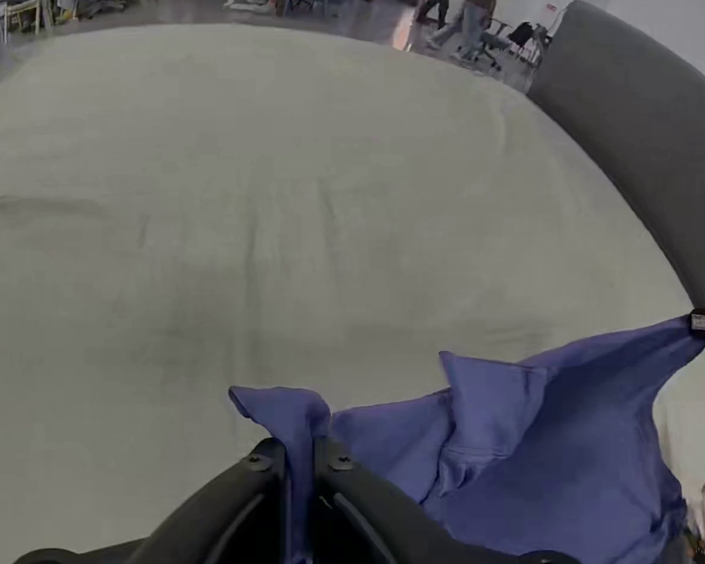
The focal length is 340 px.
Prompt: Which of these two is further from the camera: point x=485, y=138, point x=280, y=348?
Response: Point x=485, y=138.

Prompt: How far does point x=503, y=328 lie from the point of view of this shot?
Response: 37.2 cm.

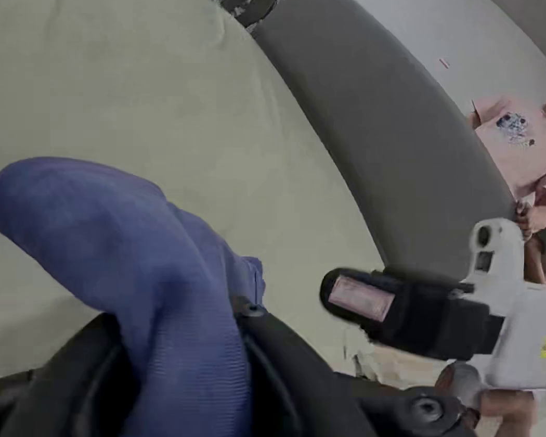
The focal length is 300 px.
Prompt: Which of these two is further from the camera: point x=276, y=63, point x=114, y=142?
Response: Point x=276, y=63.

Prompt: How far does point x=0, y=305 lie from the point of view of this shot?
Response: 11.3 cm.

